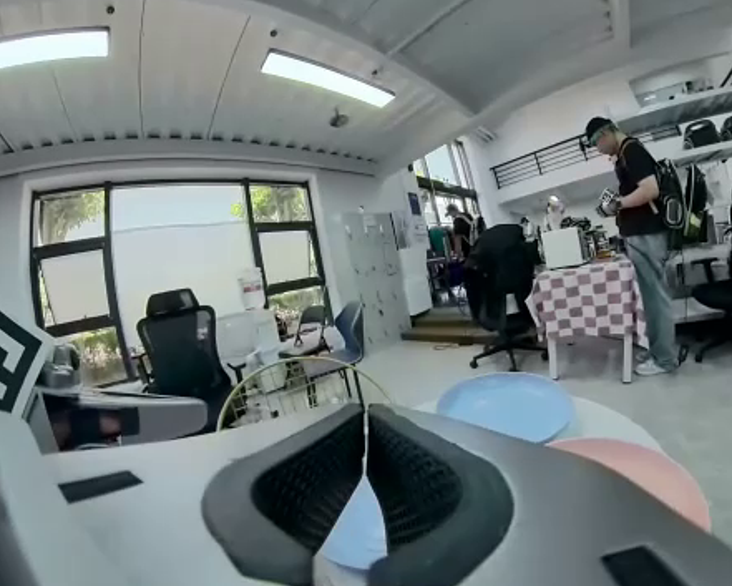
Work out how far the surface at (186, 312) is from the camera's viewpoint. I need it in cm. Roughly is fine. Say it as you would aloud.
one hundred forty-four centimetres
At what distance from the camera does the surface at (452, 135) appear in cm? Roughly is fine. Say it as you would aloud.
two hundred eighty-four centimetres
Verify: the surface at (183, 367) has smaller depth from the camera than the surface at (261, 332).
yep
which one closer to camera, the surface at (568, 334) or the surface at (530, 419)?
the surface at (530, 419)
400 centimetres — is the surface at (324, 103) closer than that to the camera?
yep
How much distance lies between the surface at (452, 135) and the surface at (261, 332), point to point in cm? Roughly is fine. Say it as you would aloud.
three hundred twenty-eight centimetres
